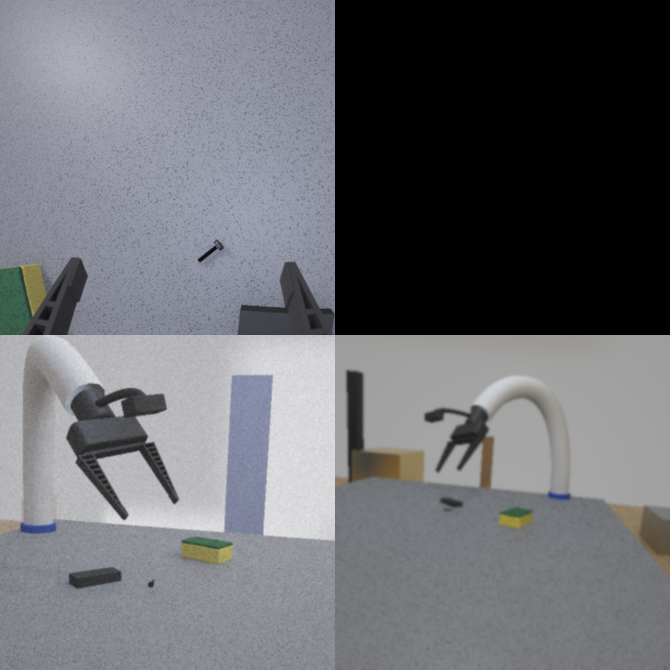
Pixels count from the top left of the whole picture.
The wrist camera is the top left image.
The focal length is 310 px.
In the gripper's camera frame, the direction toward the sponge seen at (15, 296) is down.
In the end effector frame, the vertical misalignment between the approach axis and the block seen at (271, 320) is eleven centimetres down.
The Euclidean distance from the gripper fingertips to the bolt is eleven centimetres.
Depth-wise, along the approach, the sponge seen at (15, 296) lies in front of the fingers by five centimetres.
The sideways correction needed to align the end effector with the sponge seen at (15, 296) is seventeen centimetres to the left.
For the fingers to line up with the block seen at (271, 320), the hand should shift six centimetres to the right.
